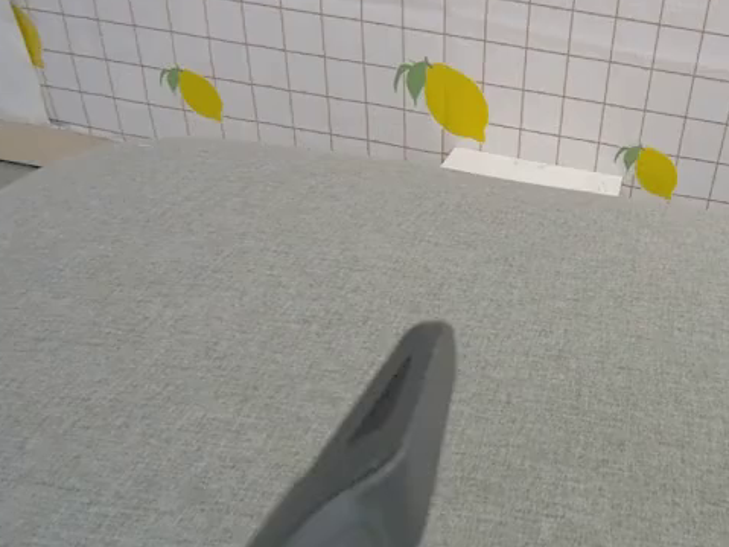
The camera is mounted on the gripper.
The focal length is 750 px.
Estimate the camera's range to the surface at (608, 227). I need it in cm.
37
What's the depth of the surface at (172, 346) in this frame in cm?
30
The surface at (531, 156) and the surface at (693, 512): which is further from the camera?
surface at (531, 156)
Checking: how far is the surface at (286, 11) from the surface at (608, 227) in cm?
68
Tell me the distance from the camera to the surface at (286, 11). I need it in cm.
94
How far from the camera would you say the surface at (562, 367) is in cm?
27
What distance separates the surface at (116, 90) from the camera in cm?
110
